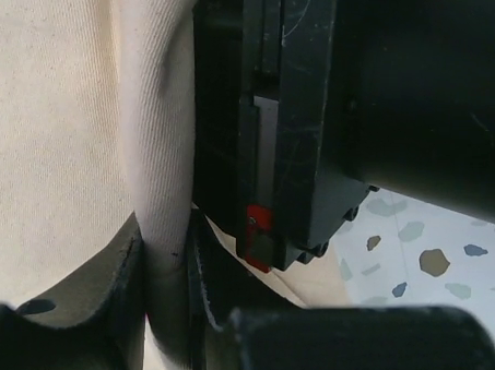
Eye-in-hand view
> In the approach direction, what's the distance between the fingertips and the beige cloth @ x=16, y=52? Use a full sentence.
In the gripper's forward direction, the gap from the tips to the beige cloth @ x=16, y=52 measures 7.6 cm.
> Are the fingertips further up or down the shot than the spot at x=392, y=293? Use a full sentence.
The fingertips are further up in the shot.
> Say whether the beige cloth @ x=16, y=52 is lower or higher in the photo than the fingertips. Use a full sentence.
The beige cloth @ x=16, y=52 is higher in the photo.
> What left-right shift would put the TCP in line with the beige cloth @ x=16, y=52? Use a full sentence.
The sideways correction needed to align the end effector with the beige cloth @ x=16, y=52 is 7.1 cm left.
